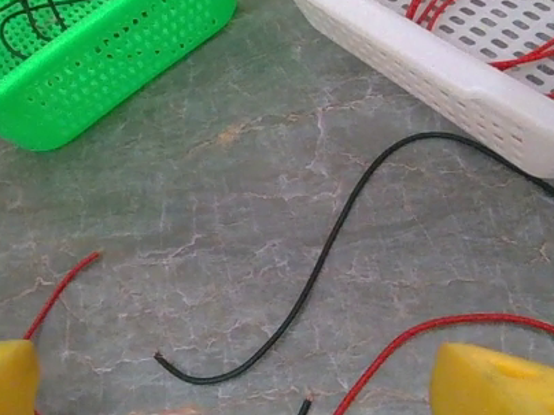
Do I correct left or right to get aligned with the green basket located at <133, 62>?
left
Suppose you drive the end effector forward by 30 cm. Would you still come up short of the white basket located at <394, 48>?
no
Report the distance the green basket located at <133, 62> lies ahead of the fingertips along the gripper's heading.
28.4 cm
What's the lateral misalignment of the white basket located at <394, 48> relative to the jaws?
right by 6.7 cm
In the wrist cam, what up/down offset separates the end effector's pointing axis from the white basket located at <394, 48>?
up by 1.9 cm
